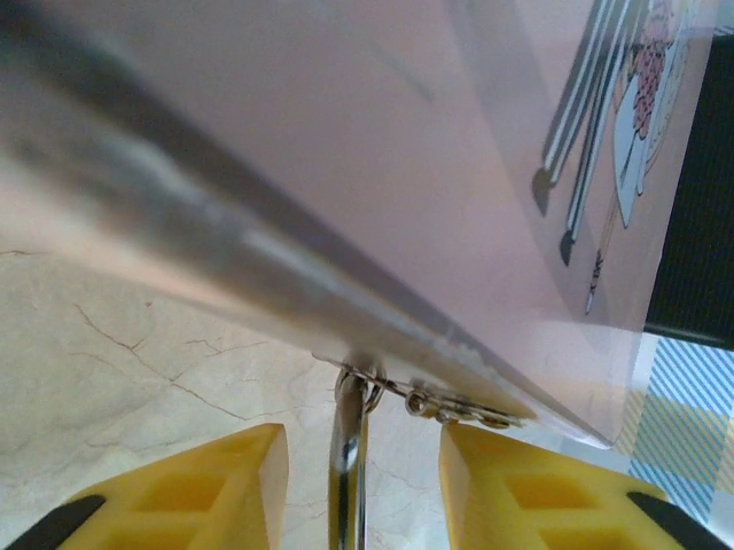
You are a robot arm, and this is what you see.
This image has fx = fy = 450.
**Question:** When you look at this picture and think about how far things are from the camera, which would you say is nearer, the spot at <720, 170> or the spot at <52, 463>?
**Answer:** The spot at <52, 463>.

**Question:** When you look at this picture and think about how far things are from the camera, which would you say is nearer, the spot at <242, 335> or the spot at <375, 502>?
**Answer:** The spot at <242, 335>.

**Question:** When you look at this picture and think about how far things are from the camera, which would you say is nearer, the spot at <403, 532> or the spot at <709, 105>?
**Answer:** The spot at <403, 532>.

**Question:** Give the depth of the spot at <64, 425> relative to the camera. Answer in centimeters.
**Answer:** 9.2cm.

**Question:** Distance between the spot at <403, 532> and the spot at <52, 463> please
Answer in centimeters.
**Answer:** 19.3cm.

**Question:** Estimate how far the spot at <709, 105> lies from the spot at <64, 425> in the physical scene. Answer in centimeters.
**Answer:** 55.4cm.

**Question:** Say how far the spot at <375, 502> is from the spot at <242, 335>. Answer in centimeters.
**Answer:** 12.5cm.

